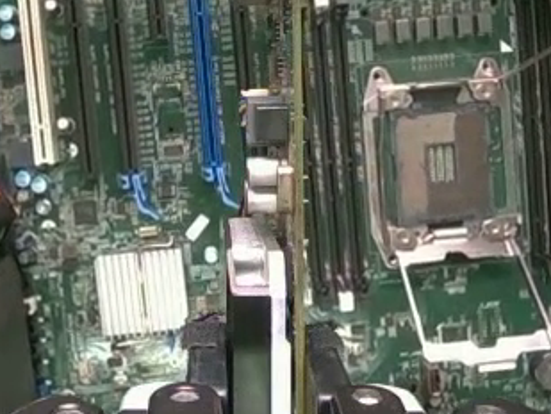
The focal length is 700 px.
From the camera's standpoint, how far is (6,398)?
30.0 centimetres

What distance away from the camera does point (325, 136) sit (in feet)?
1.165

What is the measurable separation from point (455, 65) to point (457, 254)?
9.6 cm

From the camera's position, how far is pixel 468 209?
0.370m

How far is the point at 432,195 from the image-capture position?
36.7 cm

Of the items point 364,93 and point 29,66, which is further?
point 364,93

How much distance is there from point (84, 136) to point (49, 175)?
28 millimetres

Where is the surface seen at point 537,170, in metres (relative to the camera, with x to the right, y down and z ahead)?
(0.134, -0.019, 0.370)

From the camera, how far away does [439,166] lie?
36.5 cm

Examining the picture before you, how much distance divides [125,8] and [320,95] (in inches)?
4.20

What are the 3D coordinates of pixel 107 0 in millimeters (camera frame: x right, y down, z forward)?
(-82, -100, 330)

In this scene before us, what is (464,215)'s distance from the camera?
1.214ft

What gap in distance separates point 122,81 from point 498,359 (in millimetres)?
219

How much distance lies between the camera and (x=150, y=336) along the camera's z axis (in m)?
0.363

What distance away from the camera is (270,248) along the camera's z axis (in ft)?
0.470

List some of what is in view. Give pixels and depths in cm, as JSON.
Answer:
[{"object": "gpu", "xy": [255, 304], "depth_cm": 13.6}, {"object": "empty processor socket", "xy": [437, 172], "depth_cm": 36.6}]

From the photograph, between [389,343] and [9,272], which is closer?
[9,272]

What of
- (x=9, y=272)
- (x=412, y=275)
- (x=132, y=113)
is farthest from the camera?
(x=412, y=275)
